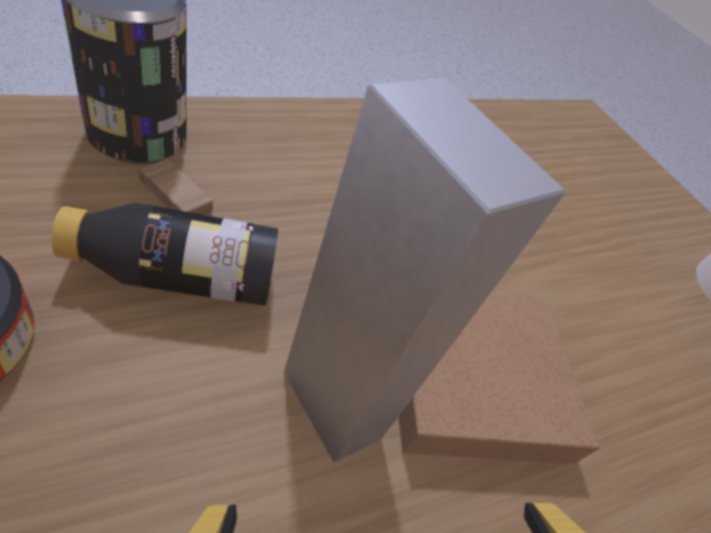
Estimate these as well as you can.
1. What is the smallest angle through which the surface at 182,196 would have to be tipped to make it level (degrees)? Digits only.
0
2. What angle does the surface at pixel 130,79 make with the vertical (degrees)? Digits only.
0
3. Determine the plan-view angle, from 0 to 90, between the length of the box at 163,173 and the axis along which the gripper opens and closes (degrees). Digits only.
44
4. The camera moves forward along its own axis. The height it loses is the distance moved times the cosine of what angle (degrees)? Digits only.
45
